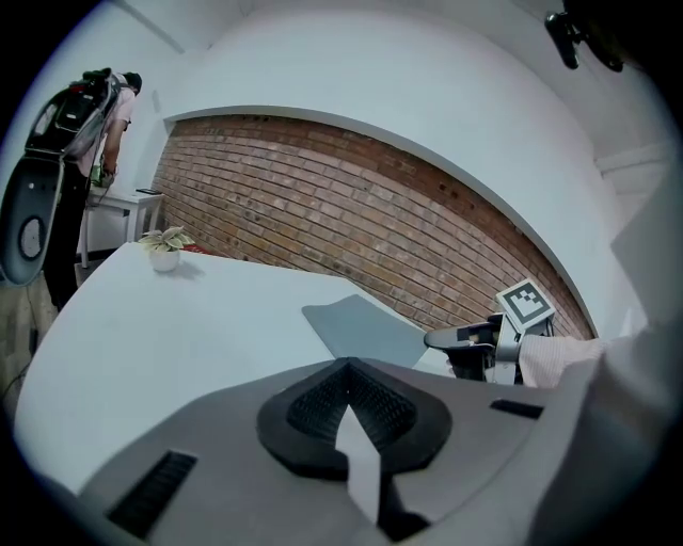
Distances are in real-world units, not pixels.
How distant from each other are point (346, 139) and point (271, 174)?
433 millimetres

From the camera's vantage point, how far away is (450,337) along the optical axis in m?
0.207

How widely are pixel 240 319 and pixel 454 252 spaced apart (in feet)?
2.909

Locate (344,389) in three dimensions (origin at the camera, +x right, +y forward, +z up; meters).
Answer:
(0.001, 0.097, -0.079)

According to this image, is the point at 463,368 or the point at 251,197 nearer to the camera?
the point at 463,368

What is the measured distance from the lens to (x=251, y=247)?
2.688 feet

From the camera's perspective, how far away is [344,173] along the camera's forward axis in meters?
0.710

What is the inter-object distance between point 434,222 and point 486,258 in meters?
0.362

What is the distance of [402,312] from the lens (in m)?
0.788

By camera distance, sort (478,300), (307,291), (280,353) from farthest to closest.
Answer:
1. (478,300)
2. (307,291)
3. (280,353)

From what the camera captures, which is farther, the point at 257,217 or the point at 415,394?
the point at 257,217

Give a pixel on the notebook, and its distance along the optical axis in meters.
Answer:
(363, 330), 0.351 meters

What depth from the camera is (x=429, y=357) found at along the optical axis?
0.359 m

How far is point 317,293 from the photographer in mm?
457

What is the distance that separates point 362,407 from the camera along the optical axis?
0.087 m

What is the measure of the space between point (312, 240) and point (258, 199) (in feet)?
1.271

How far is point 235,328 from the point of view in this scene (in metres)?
0.201

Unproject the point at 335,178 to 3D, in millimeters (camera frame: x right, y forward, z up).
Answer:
(-36, 719, 470)
